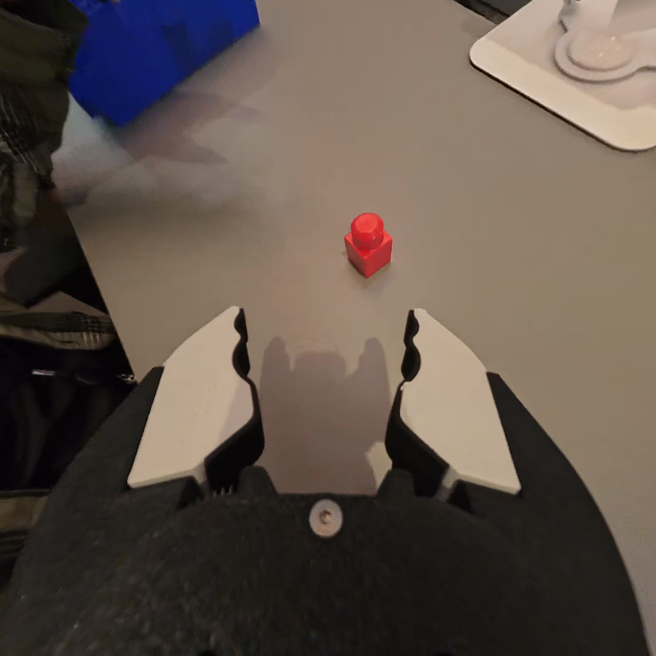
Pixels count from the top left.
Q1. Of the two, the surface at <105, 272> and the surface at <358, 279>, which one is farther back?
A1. the surface at <105, 272>

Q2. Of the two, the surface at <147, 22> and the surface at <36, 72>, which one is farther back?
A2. the surface at <147, 22>

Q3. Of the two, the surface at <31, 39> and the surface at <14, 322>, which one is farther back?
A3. the surface at <14, 322>

